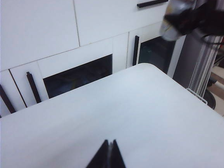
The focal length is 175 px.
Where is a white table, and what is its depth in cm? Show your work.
Location: (135, 110)
Edge pixels: (7, 115), (220, 115)
Size in pixels = 220 - 7 = 213 px
Physical size: about 60.9 cm
Depth = focal length * physical size / size in pixels = 175 * 60.9 / 213 = 50.0 cm
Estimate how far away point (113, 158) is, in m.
0.08
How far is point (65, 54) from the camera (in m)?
0.54
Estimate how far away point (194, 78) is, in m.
1.07
